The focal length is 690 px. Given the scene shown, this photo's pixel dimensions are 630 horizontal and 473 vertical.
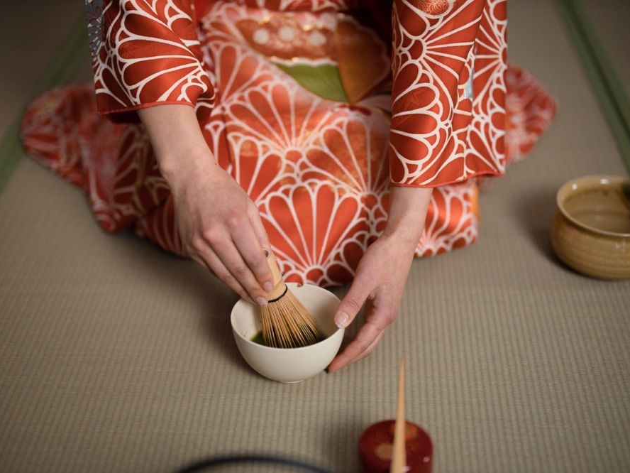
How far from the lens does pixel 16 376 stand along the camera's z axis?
1.06 meters

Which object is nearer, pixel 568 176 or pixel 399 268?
pixel 399 268

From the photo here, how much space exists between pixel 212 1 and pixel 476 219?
0.65 meters

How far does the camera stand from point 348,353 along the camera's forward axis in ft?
3.26

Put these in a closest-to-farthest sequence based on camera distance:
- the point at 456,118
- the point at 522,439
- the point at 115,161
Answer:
the point at 522,439 < the point at 456,118 < the point at 115,161

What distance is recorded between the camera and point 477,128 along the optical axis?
1.21 m

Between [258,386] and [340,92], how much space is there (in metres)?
0.56

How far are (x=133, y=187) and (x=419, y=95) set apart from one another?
59cm

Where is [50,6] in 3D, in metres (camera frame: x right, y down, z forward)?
(-0.85, -0.74, 2.22)

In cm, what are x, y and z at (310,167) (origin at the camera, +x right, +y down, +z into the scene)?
(-1, -12, 120)

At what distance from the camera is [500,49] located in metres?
1.23

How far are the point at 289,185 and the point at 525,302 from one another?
454 mm

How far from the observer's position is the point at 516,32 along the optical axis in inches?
82.4

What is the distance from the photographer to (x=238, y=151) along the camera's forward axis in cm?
119

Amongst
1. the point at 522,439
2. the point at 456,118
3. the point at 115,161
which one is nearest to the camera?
the point at 522,439

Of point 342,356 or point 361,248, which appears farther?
point 361,248

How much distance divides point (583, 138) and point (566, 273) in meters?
0.49

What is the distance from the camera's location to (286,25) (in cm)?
129

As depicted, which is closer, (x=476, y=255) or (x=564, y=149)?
(x=476, y=255)

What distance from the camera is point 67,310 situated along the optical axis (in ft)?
3.89

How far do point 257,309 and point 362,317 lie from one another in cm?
21

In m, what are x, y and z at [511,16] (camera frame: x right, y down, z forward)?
(0.62, -0.70, 2.19)

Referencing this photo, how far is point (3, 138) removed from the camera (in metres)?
1.61
